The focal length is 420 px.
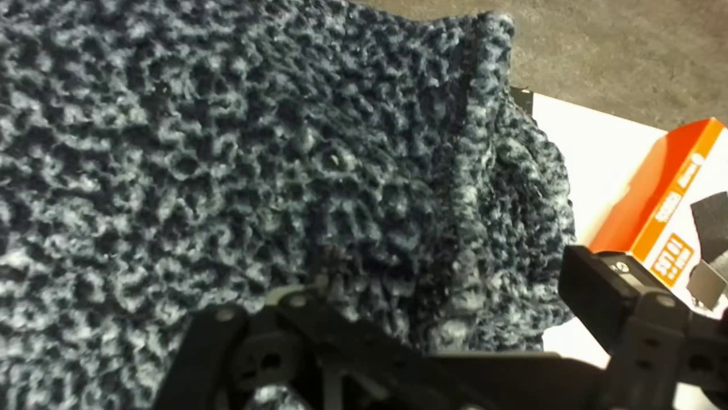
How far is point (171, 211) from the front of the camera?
17.0cm

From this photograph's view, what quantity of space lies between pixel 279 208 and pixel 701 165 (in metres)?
0.365

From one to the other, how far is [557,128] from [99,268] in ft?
1.229

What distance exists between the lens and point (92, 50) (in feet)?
0.585

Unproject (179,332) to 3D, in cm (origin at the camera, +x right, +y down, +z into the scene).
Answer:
(-7.2, 4.9, 16.3)

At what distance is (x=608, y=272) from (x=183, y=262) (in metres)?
0.153

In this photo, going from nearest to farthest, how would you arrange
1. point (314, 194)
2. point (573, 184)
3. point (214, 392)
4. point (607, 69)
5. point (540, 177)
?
point (214, 392), point (314, 194), point (540, 177), point (573, 184), point (607, 69)

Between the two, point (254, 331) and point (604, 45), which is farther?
point (604, 45)

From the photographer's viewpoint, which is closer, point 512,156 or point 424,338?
point 424,338

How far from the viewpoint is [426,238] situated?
0.565ft

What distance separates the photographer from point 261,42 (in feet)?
0.616

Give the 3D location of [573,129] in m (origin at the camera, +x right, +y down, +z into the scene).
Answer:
(0.196, -0.072, 0.393)

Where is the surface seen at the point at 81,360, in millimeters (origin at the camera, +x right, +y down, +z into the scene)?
(-109, 60, 161)

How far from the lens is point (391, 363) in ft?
0.278

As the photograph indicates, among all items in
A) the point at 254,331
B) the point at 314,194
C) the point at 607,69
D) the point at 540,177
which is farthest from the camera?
the point at 607,69

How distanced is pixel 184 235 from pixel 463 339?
12.0 cm

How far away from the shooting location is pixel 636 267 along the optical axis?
32.1 centimetres

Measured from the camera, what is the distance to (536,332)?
8.53 inches

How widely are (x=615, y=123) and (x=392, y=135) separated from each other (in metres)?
0.301

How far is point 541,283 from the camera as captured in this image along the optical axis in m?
0.229

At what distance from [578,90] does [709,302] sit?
48.71 inches

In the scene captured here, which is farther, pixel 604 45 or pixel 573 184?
pixel 604 45

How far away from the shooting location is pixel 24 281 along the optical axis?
165 mm
